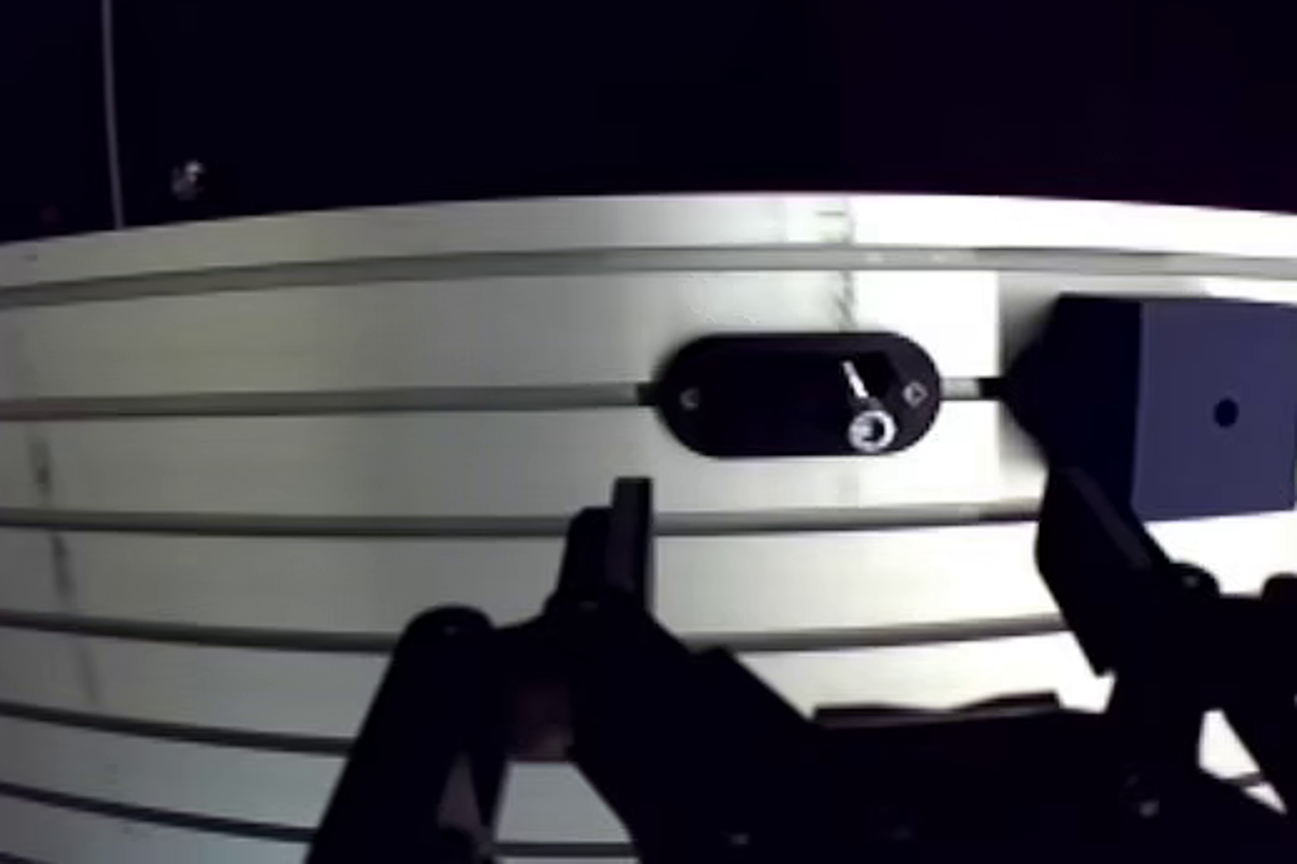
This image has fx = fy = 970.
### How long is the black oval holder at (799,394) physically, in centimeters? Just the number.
10.8

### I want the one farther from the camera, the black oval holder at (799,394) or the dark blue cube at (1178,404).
black oval holder

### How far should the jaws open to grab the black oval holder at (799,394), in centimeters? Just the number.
4.5

